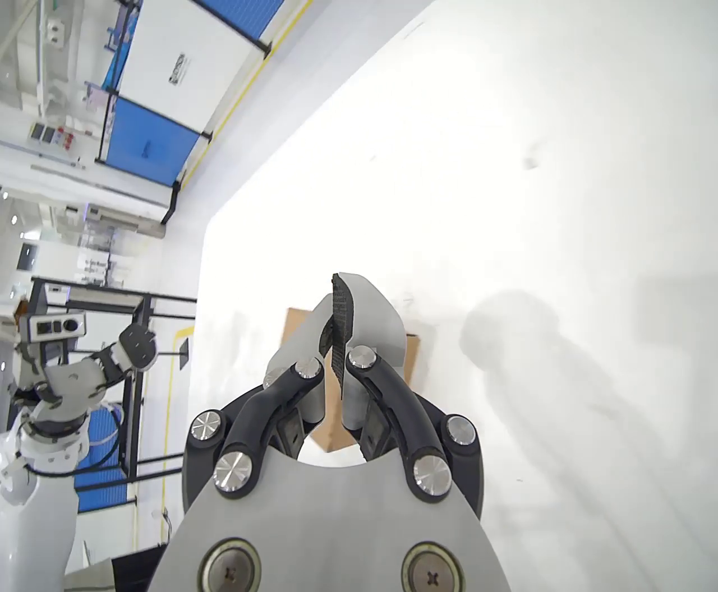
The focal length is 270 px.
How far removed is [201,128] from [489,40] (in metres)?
3.383

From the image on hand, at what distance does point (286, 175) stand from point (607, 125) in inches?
15.68

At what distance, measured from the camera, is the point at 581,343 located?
149mm

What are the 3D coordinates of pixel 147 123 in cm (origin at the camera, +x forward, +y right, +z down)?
(262.3, -200.5, -160.9)

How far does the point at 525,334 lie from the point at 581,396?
45 mm

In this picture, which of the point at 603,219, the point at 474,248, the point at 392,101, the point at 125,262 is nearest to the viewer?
the point at 603,219

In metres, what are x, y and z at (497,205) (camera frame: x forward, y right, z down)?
(0.198, 0.114, -0.058)

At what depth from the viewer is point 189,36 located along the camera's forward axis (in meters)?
2.064

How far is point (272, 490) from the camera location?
0.182 feet

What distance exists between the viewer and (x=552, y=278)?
165 millimetres

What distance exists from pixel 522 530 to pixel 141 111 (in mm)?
3638

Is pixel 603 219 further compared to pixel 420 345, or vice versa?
pixel 420 345

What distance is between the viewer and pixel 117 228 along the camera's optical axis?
337.5 centimetres

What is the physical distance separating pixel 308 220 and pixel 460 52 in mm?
249

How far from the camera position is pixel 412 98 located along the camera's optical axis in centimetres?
27.6

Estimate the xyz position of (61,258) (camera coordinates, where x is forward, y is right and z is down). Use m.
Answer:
(3.199, -3.553, -0.307)

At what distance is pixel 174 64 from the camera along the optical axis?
2216mm

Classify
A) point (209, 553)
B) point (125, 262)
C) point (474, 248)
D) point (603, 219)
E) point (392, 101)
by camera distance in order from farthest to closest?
1. point (125, 262)
2. point (392, 101)
3. point (474, 248)
4. point (603, 219)
5. point (209, 553)

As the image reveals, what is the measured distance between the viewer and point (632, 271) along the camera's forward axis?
137mm

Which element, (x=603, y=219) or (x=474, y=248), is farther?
(x=474, y=248)

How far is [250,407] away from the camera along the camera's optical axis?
72 millimetres

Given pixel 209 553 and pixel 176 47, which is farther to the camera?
pixel 176 47

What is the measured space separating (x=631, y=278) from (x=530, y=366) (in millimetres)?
76
